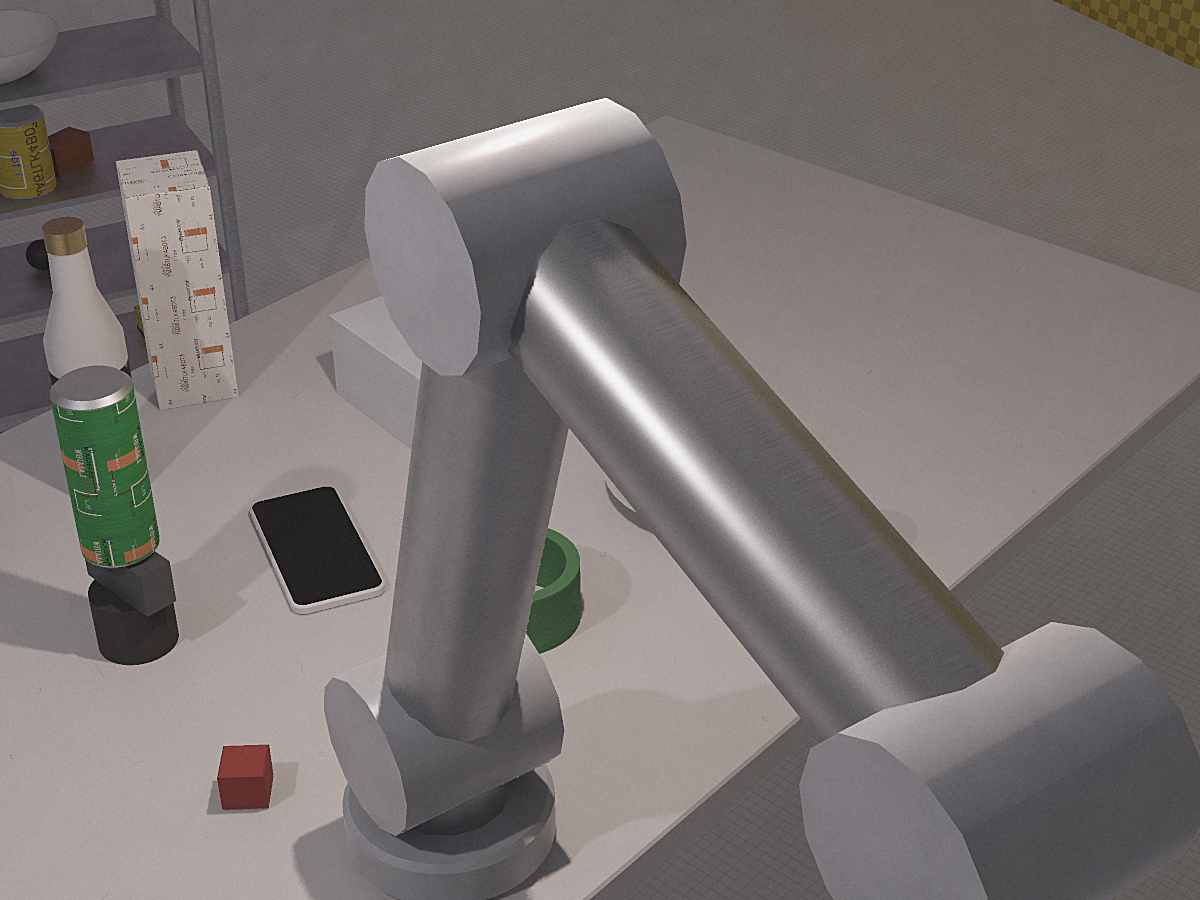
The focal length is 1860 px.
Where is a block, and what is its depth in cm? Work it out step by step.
Position in the image: (245, 777)
Edges: (244, 745), (246, 808)
Span in pixels = sqrt((246 - 244)^2 + (808 - 745)^2) = 63 px
True span: about 4.0 cm
Depth = focal length * true span / span in pixels = 1860 * 4.0 / 63 = 118.1 cm
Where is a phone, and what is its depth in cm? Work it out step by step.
Position in the image: (316, 550)
Edges: (274, 568), (357, 531)
Span in pixels = sqrt((357 - 274)^2 + (568 - 531)^2) = 91 px
True span: about 7.1 cm
Depth = focal length * true span / span in pixels = 1860 * 7.1 / 91 = 145.1 cm
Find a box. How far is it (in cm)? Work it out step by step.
Position in the image: (178, 278)
Edges: (159, 155), (200, 403)
Span in pixels = sqrt((200 - 159)^2 + (403 - 155)^2) = 251 px
True span: about 21.3 cm
Depth = focal length * true span / span in pixels = 1860 * 21.3 / 251 = 157.8 cm
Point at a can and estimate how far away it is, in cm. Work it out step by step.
Position in the image: (105, 465)
Edges: (86, 367), (126, 566)
Span in pixels = sqrt((126 - 86)^2 + (566 - 367)^2) = 203 px
True span: about 14.0 cm
Depth = focal length * true span / span in pixels = 1860 * 14.0 / 203 = 128.3 cm
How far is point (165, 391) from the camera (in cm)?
158.1
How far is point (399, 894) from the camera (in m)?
1.114
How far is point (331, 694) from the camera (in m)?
1.105
